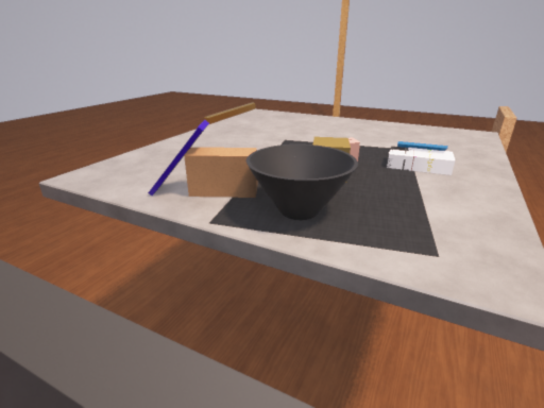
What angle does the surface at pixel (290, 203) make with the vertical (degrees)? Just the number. 32
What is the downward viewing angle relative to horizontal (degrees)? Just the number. 26
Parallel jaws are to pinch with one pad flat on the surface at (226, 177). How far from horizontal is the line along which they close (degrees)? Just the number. 0
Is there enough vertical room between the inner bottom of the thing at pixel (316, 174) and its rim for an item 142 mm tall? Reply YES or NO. NO
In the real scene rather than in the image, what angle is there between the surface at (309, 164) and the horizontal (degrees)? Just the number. 59
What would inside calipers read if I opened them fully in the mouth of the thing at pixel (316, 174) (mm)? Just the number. 137
